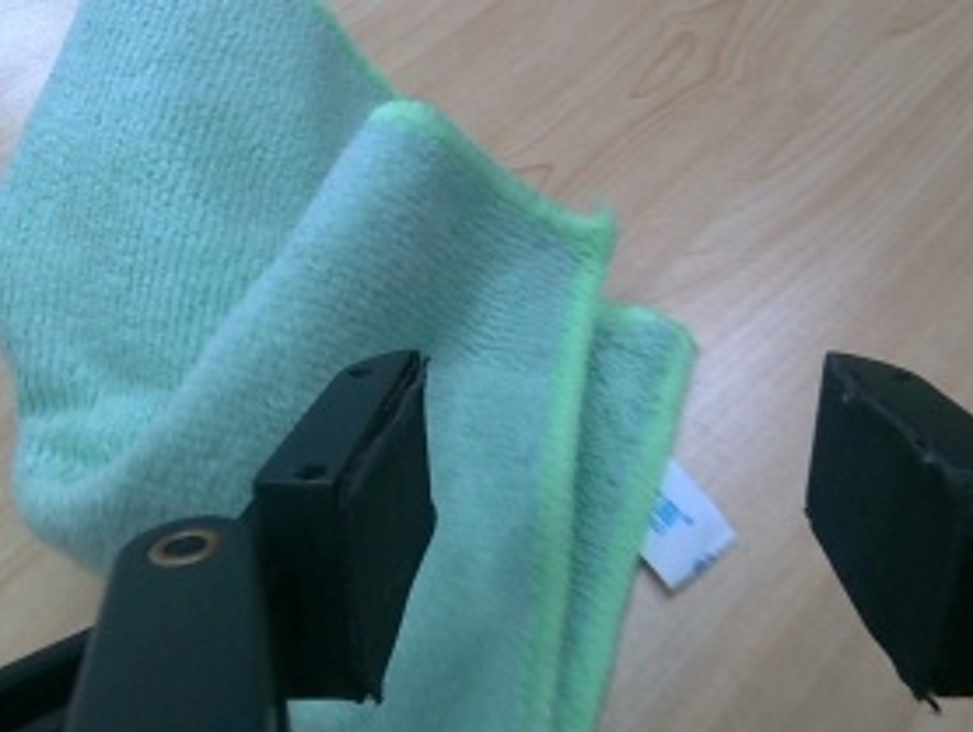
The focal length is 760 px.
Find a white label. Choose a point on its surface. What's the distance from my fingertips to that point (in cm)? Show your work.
Where the fingertips would meet: at (642, 434), depth ≈ 11.2 cm
White label: at (691, 534), depth ≈ 16.9 cm
Ahead = object depth - fingertip depth = 16.9 - 11.2 = 5.7 cm
Right of the fingertips ≈ 1.6 cm
Down from the fingertips ≈ 2.3 cm
Straight-line distance = sqrt(ahead^2 + right^2 + down^2) = sqrt(5.7^2 + 1.6^2 + 2.3^2) = 6.4 cm
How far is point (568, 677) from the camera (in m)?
0.154
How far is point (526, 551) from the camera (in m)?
0.163
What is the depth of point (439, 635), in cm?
15.5
